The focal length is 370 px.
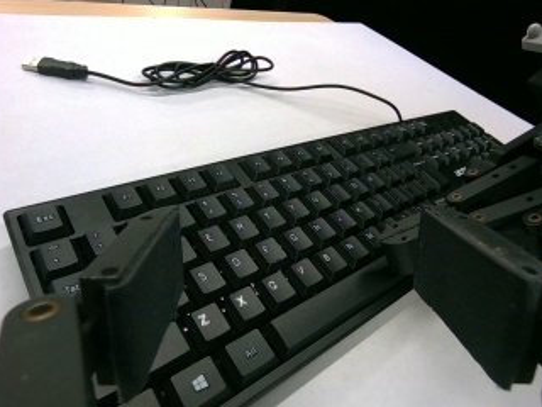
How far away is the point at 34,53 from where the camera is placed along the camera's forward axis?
0.306m

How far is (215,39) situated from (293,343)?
0.375m

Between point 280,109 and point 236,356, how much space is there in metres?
0.251

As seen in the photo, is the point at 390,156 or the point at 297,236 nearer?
the point at 297,236

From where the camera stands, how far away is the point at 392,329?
201 mm

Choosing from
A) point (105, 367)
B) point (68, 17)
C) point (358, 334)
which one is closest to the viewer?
point (105, 367)

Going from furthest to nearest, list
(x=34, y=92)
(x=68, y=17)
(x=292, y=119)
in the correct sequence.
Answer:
1. (x=68, y=17)
2. (x=292, y=119)
3. (x=34, y=92)

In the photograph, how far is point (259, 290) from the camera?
0.579 feet

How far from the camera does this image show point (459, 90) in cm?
53.0

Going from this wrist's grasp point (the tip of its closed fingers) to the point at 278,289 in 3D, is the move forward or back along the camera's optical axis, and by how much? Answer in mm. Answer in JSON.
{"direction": "forward", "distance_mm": 63}

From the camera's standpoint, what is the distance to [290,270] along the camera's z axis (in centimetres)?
18.7

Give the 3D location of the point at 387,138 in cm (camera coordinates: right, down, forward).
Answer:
(9.9, -5.6, 31.3)

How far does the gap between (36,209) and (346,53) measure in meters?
0.457

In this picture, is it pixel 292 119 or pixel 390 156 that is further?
pixel 292 119

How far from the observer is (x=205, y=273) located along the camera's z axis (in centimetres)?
17.1

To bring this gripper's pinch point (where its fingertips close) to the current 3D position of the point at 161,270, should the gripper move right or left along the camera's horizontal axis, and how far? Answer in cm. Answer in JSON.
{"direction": "left", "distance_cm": 3.5}

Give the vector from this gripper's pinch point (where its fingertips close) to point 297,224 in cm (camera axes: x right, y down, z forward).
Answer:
(0.6, 0.5, 10.1)

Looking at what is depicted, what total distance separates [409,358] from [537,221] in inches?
3.60

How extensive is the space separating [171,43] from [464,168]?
0.317 m

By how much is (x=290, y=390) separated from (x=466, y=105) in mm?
465

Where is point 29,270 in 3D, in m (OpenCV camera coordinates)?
(-0.101, 0.028, 0.152)

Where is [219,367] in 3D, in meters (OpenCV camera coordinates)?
(-0.021, 0.066, 0.148)

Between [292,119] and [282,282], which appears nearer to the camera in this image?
[282,282]

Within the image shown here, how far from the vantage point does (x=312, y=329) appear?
16.8 centimetres

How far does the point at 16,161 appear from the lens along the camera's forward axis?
0.709ft

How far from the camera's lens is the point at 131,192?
0.628 ft

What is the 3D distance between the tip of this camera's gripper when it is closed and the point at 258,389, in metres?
0.075
